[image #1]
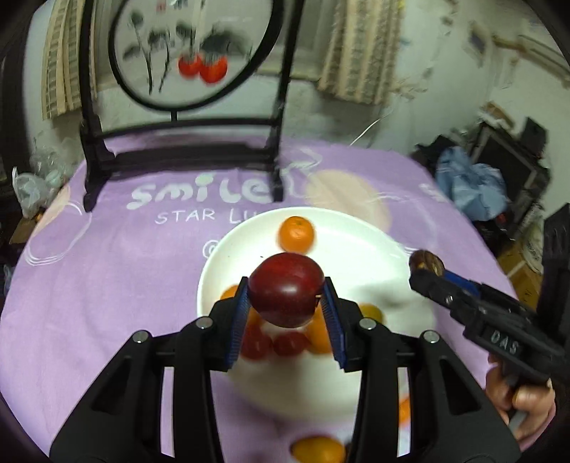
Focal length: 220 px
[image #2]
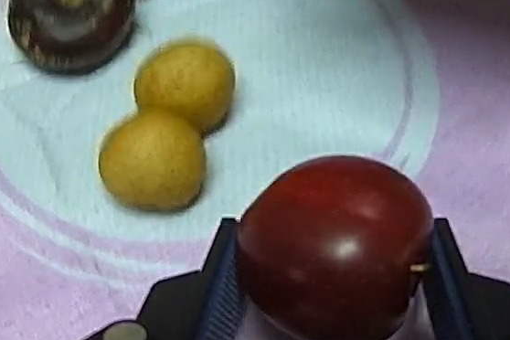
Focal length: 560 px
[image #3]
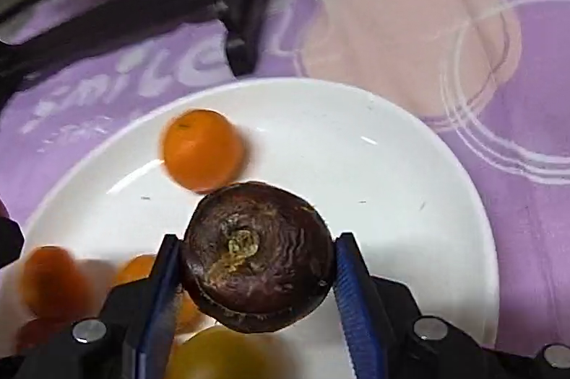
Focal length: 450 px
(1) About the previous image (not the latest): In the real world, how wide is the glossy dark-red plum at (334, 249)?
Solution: 3.7 cm
